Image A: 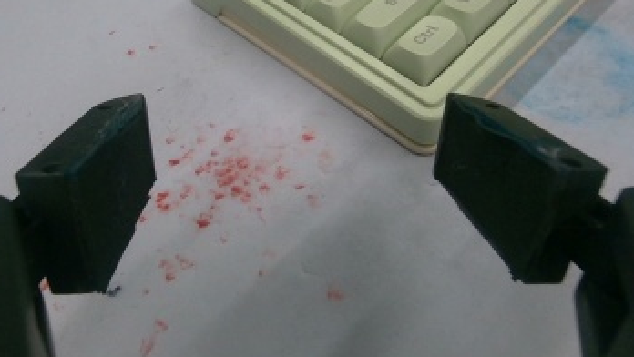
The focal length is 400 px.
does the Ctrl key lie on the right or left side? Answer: Right.
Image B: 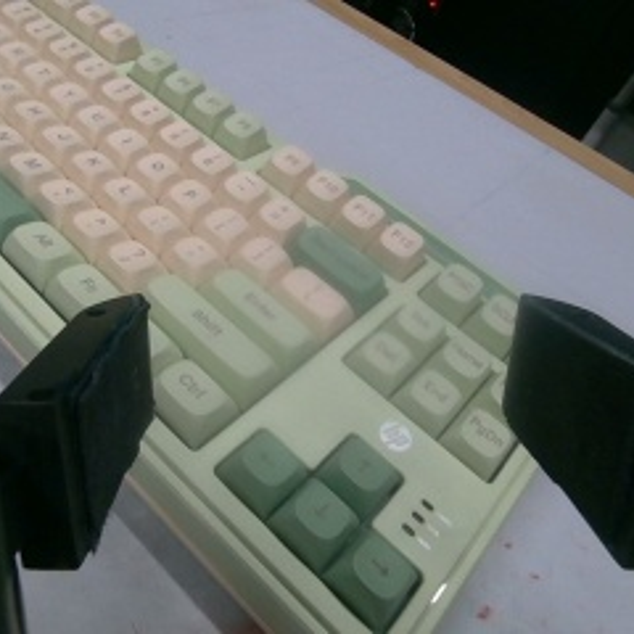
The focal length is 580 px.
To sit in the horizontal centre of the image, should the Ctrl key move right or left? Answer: Right.
